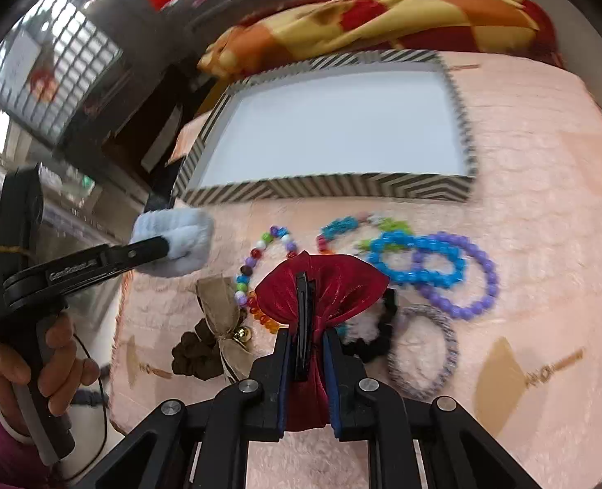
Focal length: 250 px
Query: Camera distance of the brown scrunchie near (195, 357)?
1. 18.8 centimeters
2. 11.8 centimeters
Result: 1
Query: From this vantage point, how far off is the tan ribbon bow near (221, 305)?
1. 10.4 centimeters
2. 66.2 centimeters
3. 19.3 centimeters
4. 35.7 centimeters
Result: 3
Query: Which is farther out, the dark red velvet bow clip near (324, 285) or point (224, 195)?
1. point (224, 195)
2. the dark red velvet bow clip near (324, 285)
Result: 1
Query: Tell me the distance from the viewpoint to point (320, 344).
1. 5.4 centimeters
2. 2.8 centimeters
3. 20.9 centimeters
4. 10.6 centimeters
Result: 4
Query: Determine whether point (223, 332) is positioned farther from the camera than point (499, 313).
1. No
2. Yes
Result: 2
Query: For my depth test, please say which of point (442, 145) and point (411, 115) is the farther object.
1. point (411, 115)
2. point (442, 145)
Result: 1
